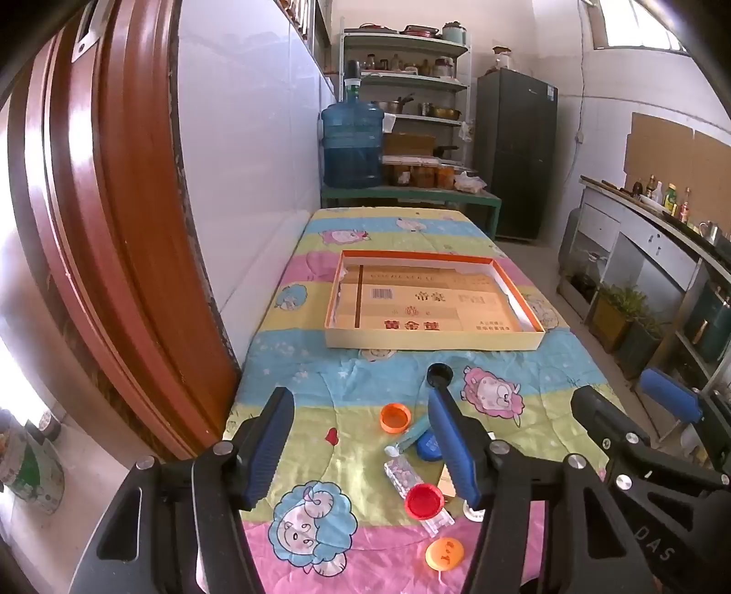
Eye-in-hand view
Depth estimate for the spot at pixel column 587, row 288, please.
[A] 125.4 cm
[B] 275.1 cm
[A]
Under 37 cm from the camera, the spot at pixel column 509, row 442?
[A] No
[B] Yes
[B]
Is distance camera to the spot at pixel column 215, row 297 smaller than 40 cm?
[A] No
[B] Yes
[B]
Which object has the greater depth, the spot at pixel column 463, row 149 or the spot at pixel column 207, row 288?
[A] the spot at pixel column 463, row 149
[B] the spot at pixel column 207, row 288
[A]
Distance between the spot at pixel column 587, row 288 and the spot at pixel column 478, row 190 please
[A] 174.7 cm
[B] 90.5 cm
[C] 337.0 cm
[B]
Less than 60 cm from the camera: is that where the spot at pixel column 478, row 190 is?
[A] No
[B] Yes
[A]
